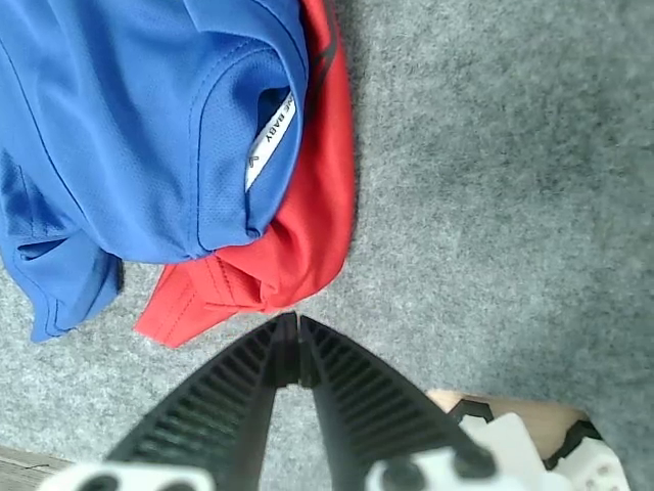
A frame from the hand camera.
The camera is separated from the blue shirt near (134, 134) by 6.9in.
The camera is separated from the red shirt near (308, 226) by 7.5in.
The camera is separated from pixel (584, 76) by 7.7in.
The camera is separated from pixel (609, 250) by 8.1in.
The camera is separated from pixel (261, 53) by 6.5in.
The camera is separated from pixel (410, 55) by 8.1in.
